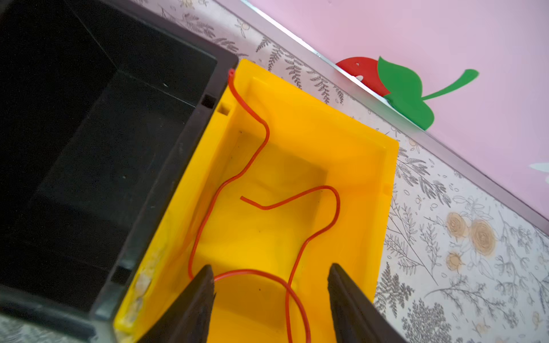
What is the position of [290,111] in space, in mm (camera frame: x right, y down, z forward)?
(13, -36, 132)

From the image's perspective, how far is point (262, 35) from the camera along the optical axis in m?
0.218

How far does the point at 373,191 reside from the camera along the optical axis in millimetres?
133

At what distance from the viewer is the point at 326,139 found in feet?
0.486

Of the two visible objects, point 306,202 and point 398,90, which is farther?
point 398,90

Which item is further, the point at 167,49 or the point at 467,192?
the point at 467,192

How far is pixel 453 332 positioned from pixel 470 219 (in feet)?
0.393

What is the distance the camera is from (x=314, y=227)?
183 mm

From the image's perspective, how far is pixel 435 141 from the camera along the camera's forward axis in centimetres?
25.8

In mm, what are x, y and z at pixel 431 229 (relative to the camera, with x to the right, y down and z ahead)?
(184, 67, 220)

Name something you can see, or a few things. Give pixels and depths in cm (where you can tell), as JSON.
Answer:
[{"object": "yellow bin", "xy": [365, 183], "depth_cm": 14.3}, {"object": "metal rail", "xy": [445, 145], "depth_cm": 26.8}, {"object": "fern-printed mat", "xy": [475, 267], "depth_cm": 22.3}, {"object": "strawberry", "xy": [356, 71], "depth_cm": 24.8}, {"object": "black bin", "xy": [89, 133], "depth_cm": 16.0}, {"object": "red cable", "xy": [269, 133]}]

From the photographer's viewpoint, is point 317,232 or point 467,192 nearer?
point 317,232

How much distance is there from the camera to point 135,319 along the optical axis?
8.3 centimetres

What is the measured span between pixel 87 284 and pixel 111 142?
0.328 ft

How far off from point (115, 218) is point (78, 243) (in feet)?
0.091

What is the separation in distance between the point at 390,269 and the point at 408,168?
109 millimetres

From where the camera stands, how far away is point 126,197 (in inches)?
6.23

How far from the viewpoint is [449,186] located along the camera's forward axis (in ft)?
0.777
